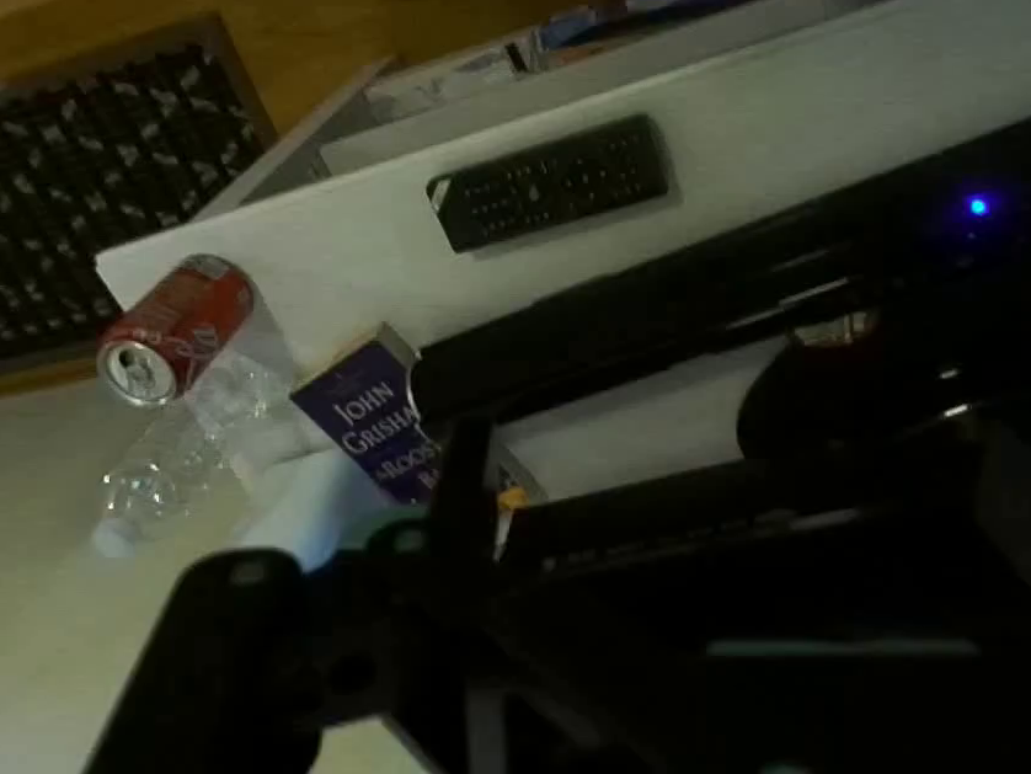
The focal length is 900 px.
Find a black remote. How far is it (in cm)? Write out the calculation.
Location: (550, 183)
Edge pixels: (439, 223), (666, 151)
Span in pixels = sqrt((666 - 439)**2 + (223 - 151)**2) = 238 px
Real span ~ 16.6 cm
Depth = focal length * real span / span in pixels = 900 * 16.6 / 238 = 62.8 cm
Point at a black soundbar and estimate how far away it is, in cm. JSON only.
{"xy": [642, 320], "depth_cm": 60.7}
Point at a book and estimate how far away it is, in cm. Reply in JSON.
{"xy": [366, 411], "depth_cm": 74.0}
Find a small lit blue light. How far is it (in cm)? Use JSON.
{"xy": [978, 207], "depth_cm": 52.9}
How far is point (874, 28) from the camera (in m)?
0.55
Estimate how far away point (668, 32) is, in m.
0.83
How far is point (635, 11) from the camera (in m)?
0.95
